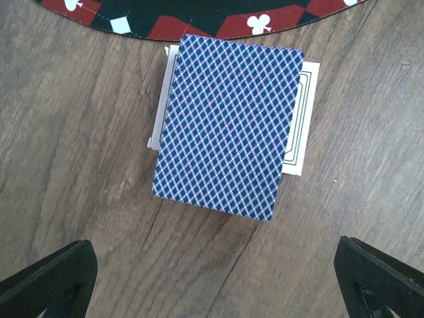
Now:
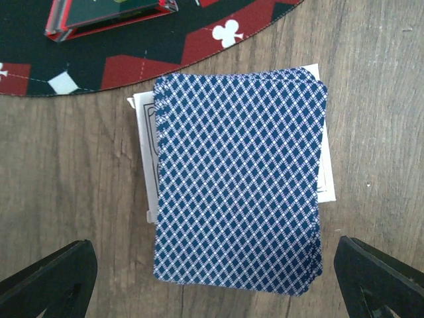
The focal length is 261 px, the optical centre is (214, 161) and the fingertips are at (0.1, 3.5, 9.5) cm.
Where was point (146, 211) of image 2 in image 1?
[149, 139]
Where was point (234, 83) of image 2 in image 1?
[241, 48]
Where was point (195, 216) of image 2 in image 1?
[190, 146]
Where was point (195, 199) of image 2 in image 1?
[192, 133]
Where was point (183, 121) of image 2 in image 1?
[197, 70]
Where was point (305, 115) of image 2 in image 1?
[289, 81]
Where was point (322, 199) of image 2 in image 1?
[290, 171]
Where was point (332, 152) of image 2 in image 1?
[313, 143]
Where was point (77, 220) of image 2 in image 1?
[92, 134]
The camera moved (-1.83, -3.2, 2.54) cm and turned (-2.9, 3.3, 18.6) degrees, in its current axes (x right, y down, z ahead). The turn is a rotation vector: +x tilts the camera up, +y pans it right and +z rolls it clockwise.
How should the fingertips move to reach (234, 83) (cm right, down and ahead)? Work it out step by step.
Match in image 1: (241, 48)
Lens distortion: small
Corrected for the turn = (241, 48) rotated by (2.9, -3.3, -18.6) degrees = (186, 32)
Parallax in y = 32 - 83 = -51 px
Pixels from centre = 32 - 161 = -129 px
Depth = (focal length * move down - pixels from centre * move ahead) / parallax = (261 * (-3.2) - (-129) * 2.54) / (-51) = (-835.2 - (-327.66)) / (-51) = -507.54 / (-51) = 10.0 cm
Right of the camera = (x - centre x) * depth / focal length = (234 - 214) * 10.0 / 261 = 0.8 cm
Down from the camera = (y - centre y) * depth / focal length = (83 - 161) * 10.0 / 261 = -3.0 cm
From the fingertips = (right, down, depth) - fingertips = (0.8, -3.0, 10.0) - (0.1, 3.5, 9.5) = (0.7, -6.5, 0.5) cm
Between the fingers? no
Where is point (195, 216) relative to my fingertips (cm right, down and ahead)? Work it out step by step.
Match in image 1: (190, 146)
Lens distortion: small
Corrected for the turn = (190, 146) rotated by (2.9, -3.3, -18.6) degrees = (169, 144)
Parallax in y = 144 - 216 = -72 px
Pixels from centre = 144 - 161 = -17 px
Depth = (focal length * move down - pixels from centre * move ahead) / parallax = (261 * (-3.2) - (-17) * 2.54) / (-72) = (-835.2 - (-43.18)) / (-72) = -792.02 / (-72) = 11.0 cm
Right of the camera = (x - centre x) * depth / focal length = (195 - 214) * 11.0 / 261 = -0.8 cm
Down from the camera = (y - centre y) * depth / focal length = (216 - 161) * 11.0 / 261 = 2.3 cm
From the fingertips = (right, down, depth) - fingertips = (-0.8, 2.3, 11.0) - (0.1, 3.5, 9.5) = (-0.9, -1.2, 1.5) cm
Between the fingers? no
